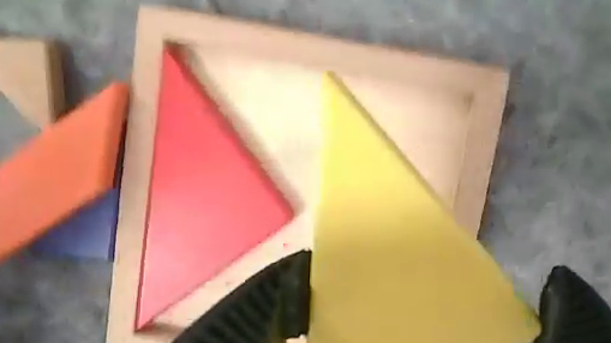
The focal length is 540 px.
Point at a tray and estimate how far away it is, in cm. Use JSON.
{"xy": [486, 132], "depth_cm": 18.4}
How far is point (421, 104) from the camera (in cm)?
18.9
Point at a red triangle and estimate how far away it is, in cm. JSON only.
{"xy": [201, 196], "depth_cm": 19.3}
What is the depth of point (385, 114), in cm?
19.0
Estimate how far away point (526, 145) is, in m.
0.193
